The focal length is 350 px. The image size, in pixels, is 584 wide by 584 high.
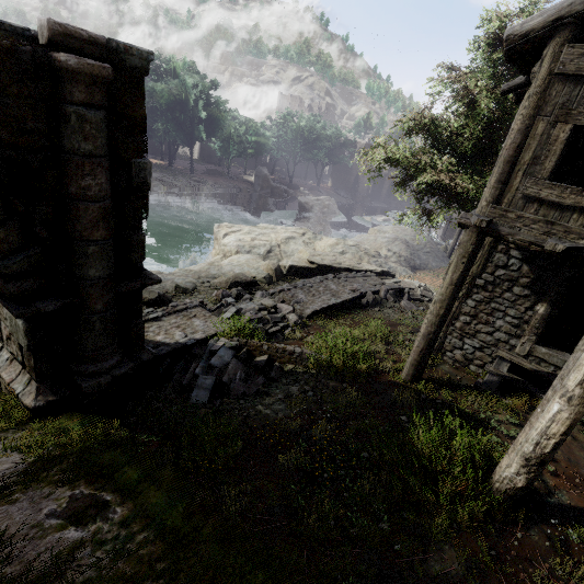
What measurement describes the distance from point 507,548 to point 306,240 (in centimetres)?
1855

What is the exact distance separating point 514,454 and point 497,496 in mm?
600

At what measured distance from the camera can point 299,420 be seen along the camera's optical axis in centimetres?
653

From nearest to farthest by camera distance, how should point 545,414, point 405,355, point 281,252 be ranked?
point 545,414
point 405,355
point 281,252

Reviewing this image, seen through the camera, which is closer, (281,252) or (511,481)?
(511,481)

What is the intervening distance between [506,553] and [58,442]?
249 inches

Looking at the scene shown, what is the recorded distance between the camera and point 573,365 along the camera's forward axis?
161 inches

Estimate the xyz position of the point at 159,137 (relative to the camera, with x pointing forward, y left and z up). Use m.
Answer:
(49.13, 18.23, 21.45)

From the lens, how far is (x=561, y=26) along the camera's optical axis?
530cm

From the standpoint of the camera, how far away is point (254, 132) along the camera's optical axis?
5291 centimetres

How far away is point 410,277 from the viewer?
2175 cm

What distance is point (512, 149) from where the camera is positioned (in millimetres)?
6122

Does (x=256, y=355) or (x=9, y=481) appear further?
(x=256, y=355)

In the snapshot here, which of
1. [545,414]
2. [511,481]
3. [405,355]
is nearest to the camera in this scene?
[545,414]

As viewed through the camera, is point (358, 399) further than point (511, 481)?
Yes

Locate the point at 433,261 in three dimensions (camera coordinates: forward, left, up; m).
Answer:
(26.97, -11.17, 2.44)

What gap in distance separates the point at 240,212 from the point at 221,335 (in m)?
33.1

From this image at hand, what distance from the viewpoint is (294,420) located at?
268 inches

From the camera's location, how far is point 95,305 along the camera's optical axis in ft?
19.8

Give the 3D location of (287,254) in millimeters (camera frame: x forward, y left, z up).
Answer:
(20622, 215, 2215)

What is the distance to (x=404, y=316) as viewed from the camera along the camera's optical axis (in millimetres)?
13608

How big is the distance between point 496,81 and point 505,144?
11004mm

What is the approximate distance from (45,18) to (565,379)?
7745 millimetres
